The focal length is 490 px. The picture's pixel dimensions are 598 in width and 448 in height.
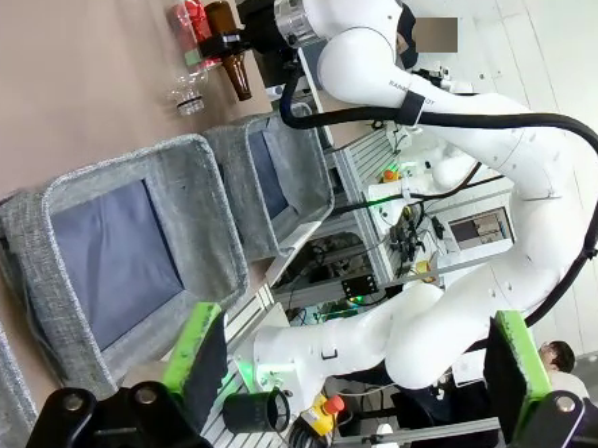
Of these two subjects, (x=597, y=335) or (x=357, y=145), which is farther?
(x=597, y=335)

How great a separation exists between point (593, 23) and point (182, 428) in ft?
11.025

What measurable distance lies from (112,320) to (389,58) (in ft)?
1.585

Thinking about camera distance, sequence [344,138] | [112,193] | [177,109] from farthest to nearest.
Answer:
[344,138], [177,109], [112,193]

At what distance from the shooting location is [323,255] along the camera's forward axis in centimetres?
244.3

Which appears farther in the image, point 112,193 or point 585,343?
point 585,343

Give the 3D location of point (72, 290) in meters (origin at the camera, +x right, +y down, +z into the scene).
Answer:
(-0.191, 0.058, 0.382)

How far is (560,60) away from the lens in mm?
2709

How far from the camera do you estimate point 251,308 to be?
103.2 cm

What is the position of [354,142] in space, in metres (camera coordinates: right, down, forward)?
(0.251, -0.371, 2.199)

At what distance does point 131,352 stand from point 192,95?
42.7 centimetres

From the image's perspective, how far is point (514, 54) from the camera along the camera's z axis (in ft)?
9.264

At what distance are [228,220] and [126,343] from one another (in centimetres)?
20.6

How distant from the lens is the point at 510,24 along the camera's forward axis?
2775mm

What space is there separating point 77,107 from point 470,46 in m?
2.935

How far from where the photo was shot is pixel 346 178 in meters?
2.122

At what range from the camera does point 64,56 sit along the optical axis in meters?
0.542

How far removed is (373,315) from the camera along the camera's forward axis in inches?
37.26

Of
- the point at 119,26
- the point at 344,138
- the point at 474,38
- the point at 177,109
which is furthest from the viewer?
the point at 474,38

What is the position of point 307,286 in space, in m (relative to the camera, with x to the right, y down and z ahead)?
(0.036, 0.290, 2.249)

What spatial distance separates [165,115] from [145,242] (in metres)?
0.211

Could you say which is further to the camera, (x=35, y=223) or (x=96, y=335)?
(x=96, y=335)

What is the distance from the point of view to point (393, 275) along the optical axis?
2134 millimetres
